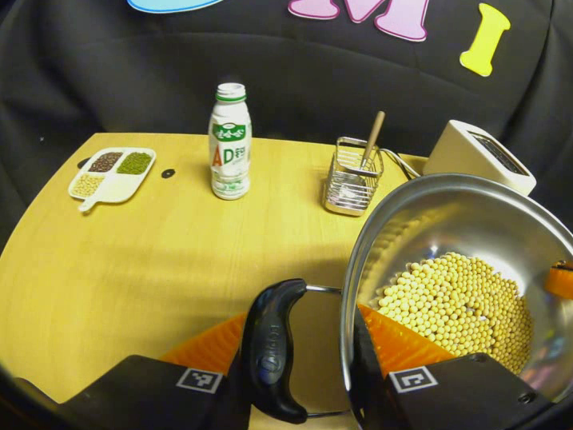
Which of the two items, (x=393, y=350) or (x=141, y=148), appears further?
(x=141, y=148)

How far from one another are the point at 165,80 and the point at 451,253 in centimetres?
67.4

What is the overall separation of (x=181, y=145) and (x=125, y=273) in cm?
36.4

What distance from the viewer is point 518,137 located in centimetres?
54.7

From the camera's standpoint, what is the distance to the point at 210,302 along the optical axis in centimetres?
29.2

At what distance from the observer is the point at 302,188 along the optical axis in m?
0.472

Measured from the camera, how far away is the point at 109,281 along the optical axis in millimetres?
281

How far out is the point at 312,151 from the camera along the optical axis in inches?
22.73

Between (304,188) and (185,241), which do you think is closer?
(185,241)

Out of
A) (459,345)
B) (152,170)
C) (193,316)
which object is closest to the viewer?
(459,345)

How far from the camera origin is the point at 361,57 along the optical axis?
49.5 cm

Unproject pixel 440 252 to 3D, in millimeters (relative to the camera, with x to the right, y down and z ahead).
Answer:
(146, 45, 211)

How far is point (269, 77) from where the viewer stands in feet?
1.745

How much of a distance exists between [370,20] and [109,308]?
803 mm

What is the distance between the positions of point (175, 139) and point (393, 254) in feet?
1.831

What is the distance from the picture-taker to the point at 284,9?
0.396 meters

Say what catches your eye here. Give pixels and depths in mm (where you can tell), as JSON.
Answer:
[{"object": "beans", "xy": [459, 303], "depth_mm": 171}, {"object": "table", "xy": [132, 263], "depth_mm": 311}, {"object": "divided dish", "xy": [112, 174], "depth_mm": 400}, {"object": "wire basket", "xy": [350, 179]}, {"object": "pot", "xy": [475, 239], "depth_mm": 207}, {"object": "black handle", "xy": [274, 350], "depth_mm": 92}]

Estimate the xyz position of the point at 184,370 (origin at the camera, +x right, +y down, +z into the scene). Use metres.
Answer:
(-0.037, 0.062, 0.069)
